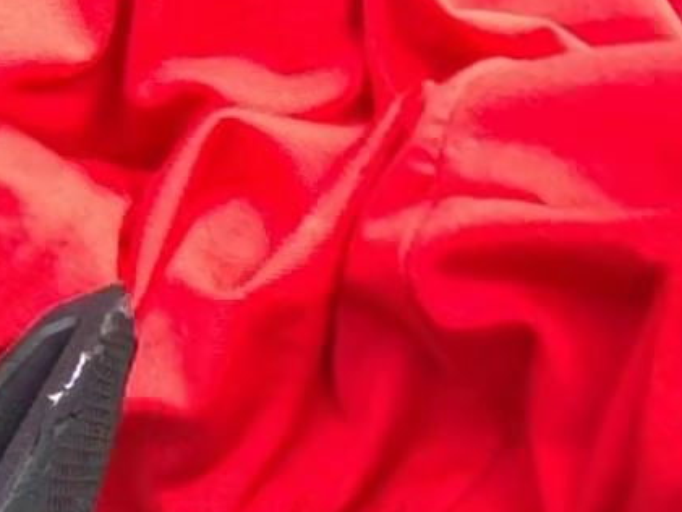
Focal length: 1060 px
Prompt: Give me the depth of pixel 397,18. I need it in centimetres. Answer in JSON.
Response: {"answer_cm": 22.4}

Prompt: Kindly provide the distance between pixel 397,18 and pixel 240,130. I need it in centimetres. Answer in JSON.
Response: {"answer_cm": 4.2}

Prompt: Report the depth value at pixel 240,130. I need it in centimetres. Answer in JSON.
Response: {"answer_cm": 20.9}

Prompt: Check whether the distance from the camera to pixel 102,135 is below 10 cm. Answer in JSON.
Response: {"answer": false}

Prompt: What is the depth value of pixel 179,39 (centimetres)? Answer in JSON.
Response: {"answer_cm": 21.9}

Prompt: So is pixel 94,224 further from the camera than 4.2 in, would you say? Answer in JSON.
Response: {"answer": true}

